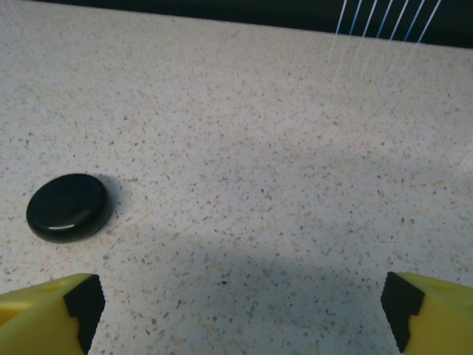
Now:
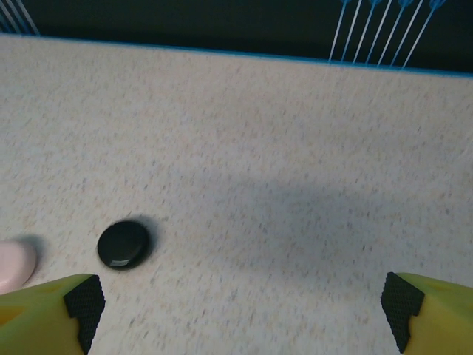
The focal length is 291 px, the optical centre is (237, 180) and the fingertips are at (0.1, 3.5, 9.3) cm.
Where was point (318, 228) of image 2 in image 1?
[340, 194]
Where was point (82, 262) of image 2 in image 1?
[7, 229]
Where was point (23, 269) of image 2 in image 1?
out of view
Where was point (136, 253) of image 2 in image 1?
[84, 215]
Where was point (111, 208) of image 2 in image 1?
[61, 166]
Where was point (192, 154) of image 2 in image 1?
[175, 110]
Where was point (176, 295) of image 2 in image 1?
[138, 279]
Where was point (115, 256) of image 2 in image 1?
[52, 220]
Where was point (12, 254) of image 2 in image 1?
out of view
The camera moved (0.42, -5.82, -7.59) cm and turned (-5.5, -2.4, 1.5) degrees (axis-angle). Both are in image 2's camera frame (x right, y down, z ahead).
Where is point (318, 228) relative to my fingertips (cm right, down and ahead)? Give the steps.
Same point in image 1: (340, 194)
Lens distortion: small
With the camera's turn undone = (340, 194) rotated by (5.5, 2.4, -1.5) degrees = (354, 163)
Shift in y = 163 - 228 = -65 px
Pixels from centre = 163 - 180 = -17 px
Depth = (focal length * move down - pixels from centre * move ahead) / shift = (291 * (-5.82) - (-17) * (-7.59)) / (-65) = (-1693.62 - 129.03) / (-65) = -1822.65 / (-65) = 28.0 cm
Right of the camera = (x - centre x) * depth / focal length = (318 - 237) * 28.0 / 291 = 7.8 cm
Down from the camera = (y - centre y) * depth / focal length = (228 - 180) * 28.0 / 291 = 4.6 cm
Offset = (right, down, depth) - fingertips = (7.8, 4.6, 28.0) - (0.1, 3.5, 9.3) = (7.7, 1.1, 18.7) cm
Would the fingertips close on that exact spot? no
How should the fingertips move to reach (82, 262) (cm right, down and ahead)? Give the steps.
Same point in image 1: (7, 229)
Lens distortion: small
With the camera's turn undone = (7, 229) rotated by (5.5, 2.4, -1.5) degrees = (30, 205)
Shift in y = 205 - 262 = -57 px
Pixels from centre = 205 - 180 = 25 px
Depth = (focal length * move down - pixels from centre * move ahead) / shift = (291 * (-5.82) - 25 * (-7.59)) / (-57) = (-1693.62 - (-189.75)) / (-57) = -1503.87 / (-57) = 26.4 cm
Right of the camera: about -14.3 cm
Down from the camera: about 7.5 cm
Offset = (right, down, depth) - fingertips = (-14.3, 7.5, 26.4) - (0.1, 3.5, 9.3) = (-14.4, 4.0, 17.1) cm
Would the fingertips close on that exact spot? no
